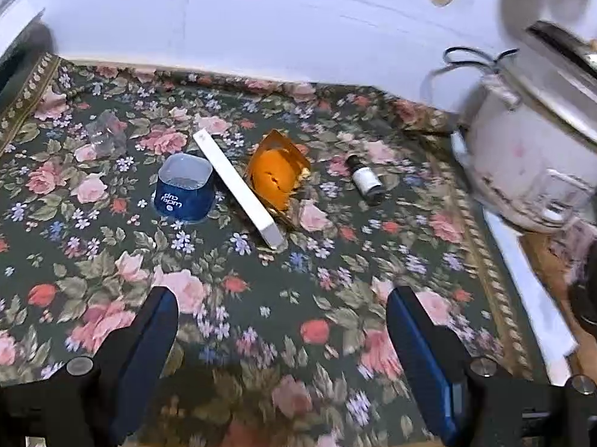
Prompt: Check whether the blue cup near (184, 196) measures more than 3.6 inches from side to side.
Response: no

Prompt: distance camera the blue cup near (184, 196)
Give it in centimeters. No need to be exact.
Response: The range from the camera to the blue cup near (184, 196) is 37 centimeters.

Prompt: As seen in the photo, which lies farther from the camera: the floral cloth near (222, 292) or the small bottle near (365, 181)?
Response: Of the floral cloth near (222, 292) and the small bottle near (365, 181), the more distant from the viewpoint is the small bottle.

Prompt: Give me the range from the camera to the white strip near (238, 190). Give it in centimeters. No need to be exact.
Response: The estimated depth of the white strip near (238, 190) from the camera is 37 centimeters.

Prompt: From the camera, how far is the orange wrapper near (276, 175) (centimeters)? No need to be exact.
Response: The z-distance from the camera to the orange wrapper near (276, 175) is 41 centimeters.

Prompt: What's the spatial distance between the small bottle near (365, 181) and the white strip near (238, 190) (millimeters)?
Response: The actual distance between the small bottle near (365, 181) and the white strip near (238, 190) is close to 178 millimeters.

